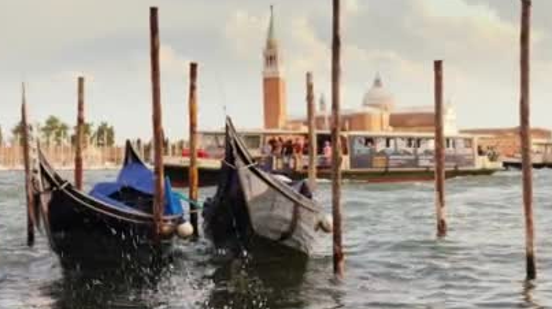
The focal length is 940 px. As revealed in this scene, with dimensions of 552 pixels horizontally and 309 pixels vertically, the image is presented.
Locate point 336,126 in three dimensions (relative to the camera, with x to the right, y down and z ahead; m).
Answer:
(0.66, -0.31, 10.28)

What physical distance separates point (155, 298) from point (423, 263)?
4359mm

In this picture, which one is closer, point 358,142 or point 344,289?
point 344,289

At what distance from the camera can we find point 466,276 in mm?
11253

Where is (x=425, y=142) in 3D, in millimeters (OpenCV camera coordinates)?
(5596, -435, 35114)

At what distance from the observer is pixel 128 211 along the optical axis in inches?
441

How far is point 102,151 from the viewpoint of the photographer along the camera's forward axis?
7808cm

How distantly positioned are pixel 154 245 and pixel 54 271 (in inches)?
65.8

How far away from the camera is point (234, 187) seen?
11.7 m

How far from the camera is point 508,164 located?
58262mm

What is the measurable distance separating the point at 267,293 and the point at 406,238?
612 cm

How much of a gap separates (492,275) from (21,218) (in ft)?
44.8

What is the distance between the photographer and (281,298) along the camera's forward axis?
32.2 ft

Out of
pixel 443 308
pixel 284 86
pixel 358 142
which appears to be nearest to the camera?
pixel 443 308

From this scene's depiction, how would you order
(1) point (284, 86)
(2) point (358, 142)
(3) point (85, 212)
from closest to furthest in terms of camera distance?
(3) point (85, 212)
(2) point (358, 142)
(1) point (284, 86)

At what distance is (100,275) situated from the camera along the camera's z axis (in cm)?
1126

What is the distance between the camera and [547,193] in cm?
2947

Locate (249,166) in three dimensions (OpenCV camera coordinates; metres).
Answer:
(-0.32, 0.14, 11.53)

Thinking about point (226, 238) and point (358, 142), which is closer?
point (226, 238)

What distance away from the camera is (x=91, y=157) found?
76.3 metres

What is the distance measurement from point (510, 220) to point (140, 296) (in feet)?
36.0

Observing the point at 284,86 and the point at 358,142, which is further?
the point at 284,86

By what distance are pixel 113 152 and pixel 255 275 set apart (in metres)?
69.4
